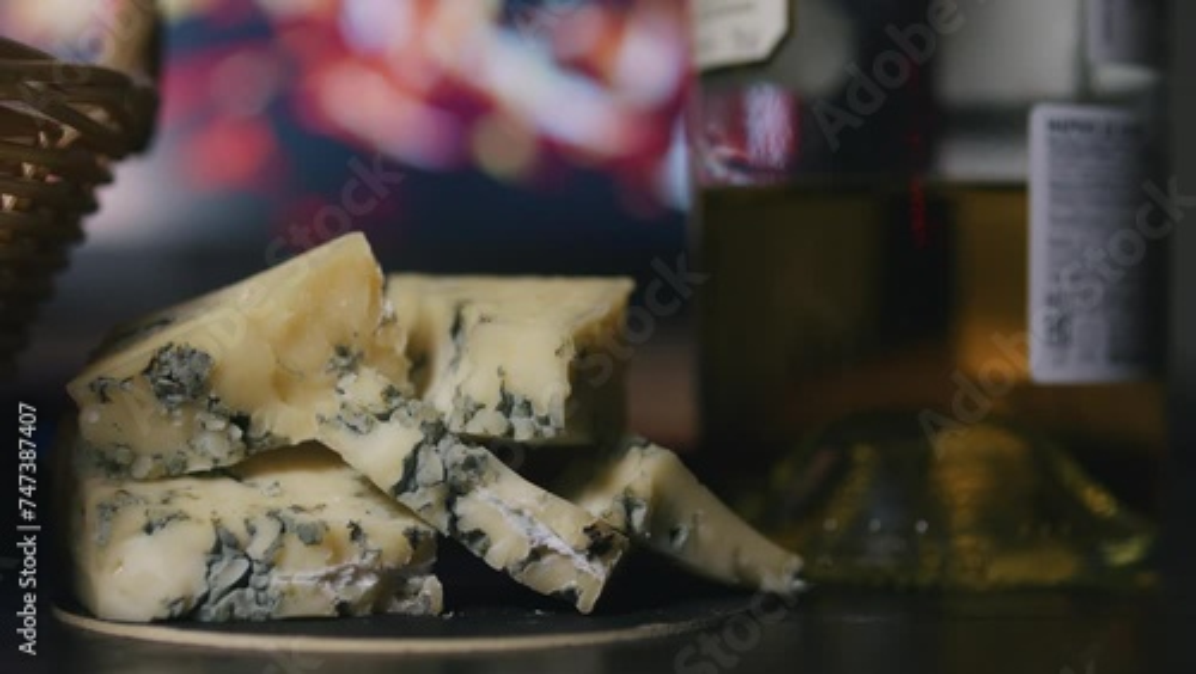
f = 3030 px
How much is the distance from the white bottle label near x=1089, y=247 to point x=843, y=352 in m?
0.050 metres.
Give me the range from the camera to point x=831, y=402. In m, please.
0.570 metres.
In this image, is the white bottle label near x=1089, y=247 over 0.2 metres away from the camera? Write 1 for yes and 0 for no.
1
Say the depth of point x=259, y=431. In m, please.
0.501 metres.
